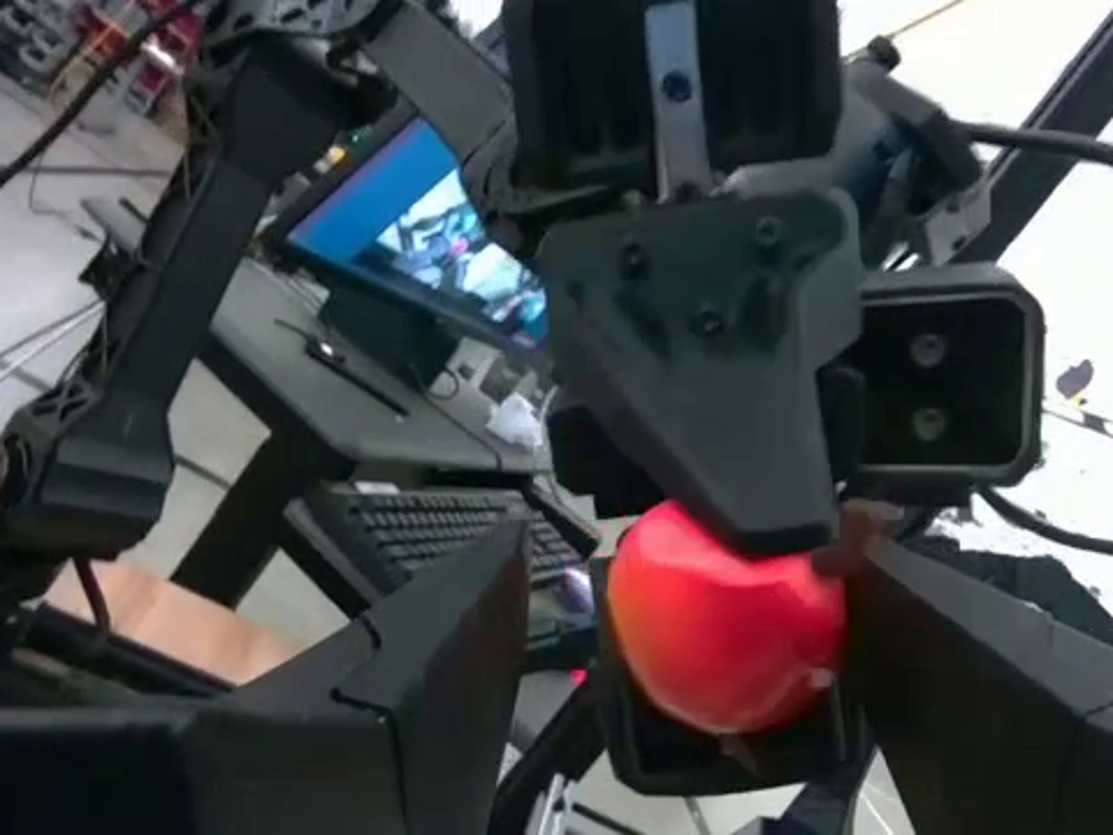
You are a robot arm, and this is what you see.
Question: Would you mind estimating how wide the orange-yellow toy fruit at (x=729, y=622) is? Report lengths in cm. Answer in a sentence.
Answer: From the image, the width of the orange-yellow toy fruit at (x=729, y=622) is estimated at 3.3 cm.

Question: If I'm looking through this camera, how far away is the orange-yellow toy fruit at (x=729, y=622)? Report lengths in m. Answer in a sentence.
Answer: Along the camera's viewing axis, the orange-yellow toy fruit at (x=729, y=622) is 0.095 m out.

